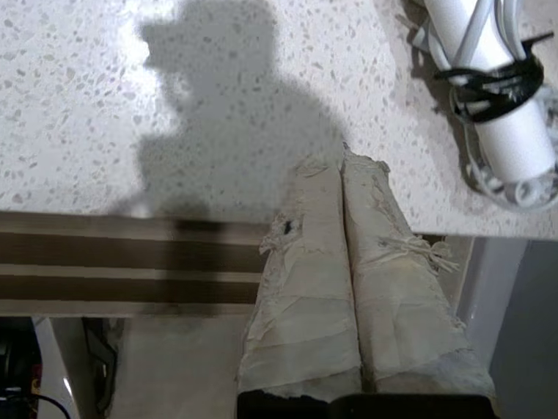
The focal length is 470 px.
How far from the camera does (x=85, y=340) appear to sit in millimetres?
954

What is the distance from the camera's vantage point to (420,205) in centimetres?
31.1

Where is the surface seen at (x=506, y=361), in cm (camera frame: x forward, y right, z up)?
(69.0, 33.9, -22.6)

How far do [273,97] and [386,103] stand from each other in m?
0.071

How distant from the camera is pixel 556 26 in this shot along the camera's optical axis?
29.5cm

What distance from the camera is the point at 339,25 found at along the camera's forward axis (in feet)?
0.876

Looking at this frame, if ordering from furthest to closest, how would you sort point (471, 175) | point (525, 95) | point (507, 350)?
point (507, 350) > point (471, 175) > point (525, 95)

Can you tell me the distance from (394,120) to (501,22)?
0.270ft

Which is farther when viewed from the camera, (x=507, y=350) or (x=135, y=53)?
(x=507, y=350)

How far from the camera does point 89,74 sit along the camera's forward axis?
0.247 metres

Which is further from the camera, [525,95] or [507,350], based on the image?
[507,350]

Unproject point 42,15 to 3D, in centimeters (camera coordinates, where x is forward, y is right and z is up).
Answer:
(23.5, -11.7, 9.7)

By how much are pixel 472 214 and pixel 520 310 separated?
0.447 m

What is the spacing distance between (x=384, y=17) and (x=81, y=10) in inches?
6.53

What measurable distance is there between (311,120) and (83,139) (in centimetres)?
12.8

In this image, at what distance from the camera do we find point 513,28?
0.747 feet

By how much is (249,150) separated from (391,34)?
10.9 centimetres

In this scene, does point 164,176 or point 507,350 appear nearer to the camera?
point 164,176

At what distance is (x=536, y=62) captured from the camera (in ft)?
0.766

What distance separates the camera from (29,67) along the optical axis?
240 mm

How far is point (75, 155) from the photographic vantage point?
0.256 metres

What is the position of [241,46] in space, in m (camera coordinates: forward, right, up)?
(0.259, -0.021, 0.090)

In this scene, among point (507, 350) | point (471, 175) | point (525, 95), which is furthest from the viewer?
point (507, 350)
